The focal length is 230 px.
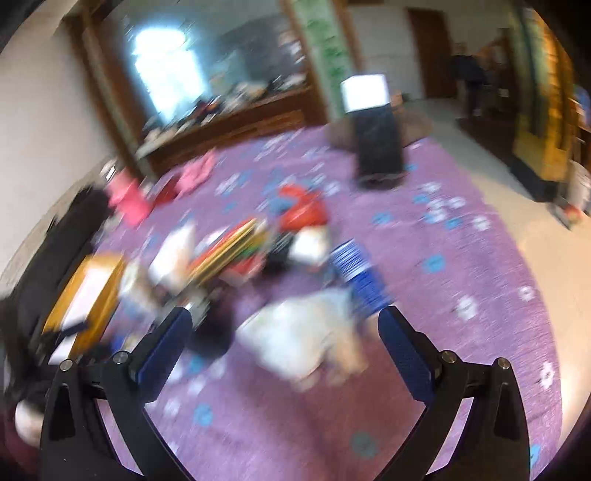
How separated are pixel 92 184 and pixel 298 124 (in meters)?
1.575

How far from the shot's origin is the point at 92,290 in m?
0.292

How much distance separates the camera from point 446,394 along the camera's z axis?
1.77 inches

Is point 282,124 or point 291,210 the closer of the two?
point 291,210

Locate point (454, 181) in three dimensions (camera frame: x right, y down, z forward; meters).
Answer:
(0.258, -0.093, 0.266)

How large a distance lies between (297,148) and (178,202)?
315 millimetres

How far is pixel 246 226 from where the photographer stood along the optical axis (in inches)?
7.60

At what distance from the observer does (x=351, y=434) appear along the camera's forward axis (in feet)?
0.376

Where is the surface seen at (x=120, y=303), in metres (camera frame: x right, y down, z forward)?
(-0.275, 0.101, 0.303)

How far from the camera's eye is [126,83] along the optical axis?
101.8cm

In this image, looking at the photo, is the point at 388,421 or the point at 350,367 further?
the point at 350,367

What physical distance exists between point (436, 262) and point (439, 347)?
0.090 meters

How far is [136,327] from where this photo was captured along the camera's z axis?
253mm

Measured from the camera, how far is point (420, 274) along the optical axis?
7.51 inches

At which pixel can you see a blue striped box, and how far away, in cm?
(356, 272), 16.0 cm

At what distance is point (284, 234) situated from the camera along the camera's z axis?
0.248 m

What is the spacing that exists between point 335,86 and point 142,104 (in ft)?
4.365

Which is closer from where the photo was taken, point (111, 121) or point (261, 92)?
point (261, 92)
